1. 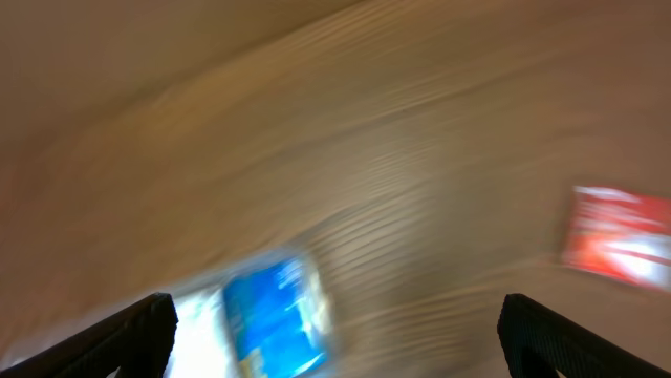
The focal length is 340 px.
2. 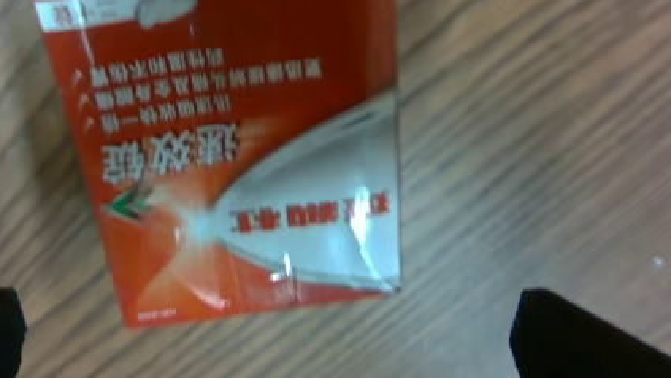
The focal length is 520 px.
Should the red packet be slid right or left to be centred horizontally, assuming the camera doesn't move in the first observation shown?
left
